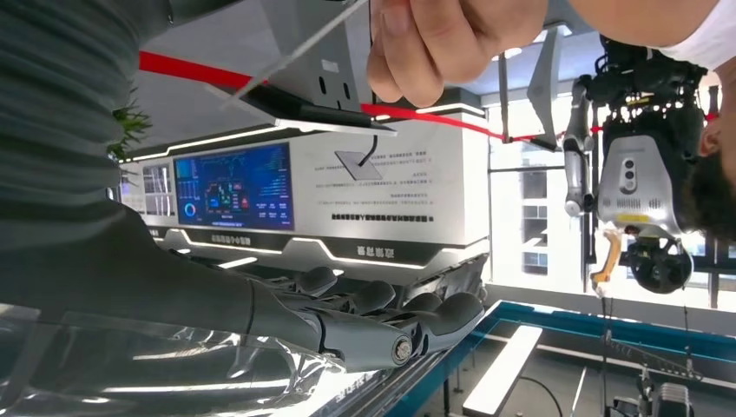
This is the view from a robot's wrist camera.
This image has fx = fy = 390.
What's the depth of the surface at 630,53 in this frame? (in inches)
55.7 in
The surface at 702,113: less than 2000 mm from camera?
Yes
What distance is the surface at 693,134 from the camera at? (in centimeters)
128.7 cm
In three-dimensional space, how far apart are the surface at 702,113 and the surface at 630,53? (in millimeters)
320 mm
